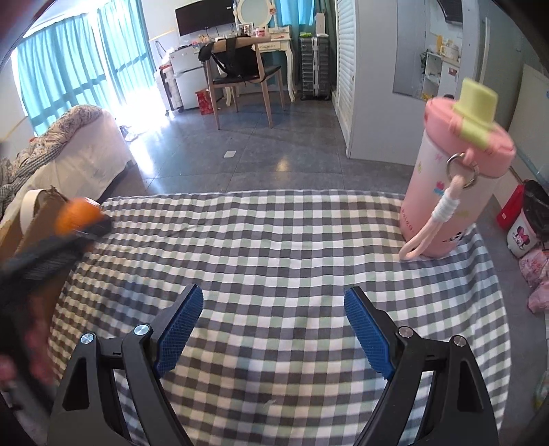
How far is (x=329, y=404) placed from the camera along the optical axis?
0.369 feet

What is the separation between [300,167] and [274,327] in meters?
1.081

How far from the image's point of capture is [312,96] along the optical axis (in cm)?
185.5

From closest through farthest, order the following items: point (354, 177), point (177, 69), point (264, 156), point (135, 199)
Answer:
point (135, 199) → point (354, 177) → point (264, 156) → point (177, 69)

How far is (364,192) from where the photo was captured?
228mm

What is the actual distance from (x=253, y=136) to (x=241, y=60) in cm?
57.2

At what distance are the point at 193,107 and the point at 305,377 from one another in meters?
2.698

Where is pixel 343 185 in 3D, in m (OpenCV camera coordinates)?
(0.355, -0.228, 1.017)

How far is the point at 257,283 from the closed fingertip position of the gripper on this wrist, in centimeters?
5.8

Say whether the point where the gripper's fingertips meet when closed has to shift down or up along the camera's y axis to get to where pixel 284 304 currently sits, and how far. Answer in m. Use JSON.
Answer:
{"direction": "down", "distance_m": 0.025}

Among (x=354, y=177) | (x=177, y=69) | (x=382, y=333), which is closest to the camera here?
(x=382, y=333)

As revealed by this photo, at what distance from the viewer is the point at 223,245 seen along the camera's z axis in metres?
0.212

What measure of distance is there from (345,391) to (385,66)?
1.152 metres

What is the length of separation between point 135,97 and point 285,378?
3.768m

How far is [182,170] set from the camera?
126.7 cm

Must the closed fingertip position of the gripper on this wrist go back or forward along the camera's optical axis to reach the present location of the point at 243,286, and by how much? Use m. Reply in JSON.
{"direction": "forward", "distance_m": 0.054}

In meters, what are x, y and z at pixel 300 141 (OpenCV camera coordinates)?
(0.179, -0.594, 1.321)

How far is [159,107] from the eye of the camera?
2167 millimetres

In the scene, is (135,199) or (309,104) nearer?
(135,199)

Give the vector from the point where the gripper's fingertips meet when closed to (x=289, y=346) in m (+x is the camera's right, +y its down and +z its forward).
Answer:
(0.011, 0.054, 0.018)

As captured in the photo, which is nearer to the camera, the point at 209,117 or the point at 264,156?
the point at 264,156

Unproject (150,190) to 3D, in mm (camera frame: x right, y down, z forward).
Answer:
(-797, -260, 1186)

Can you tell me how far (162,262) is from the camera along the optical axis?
20.6 cm

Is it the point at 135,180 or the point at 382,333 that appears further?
the point at 135,180

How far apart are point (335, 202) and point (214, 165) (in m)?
1.168

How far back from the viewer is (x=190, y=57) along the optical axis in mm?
1576

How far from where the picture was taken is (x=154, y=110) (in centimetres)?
218.5
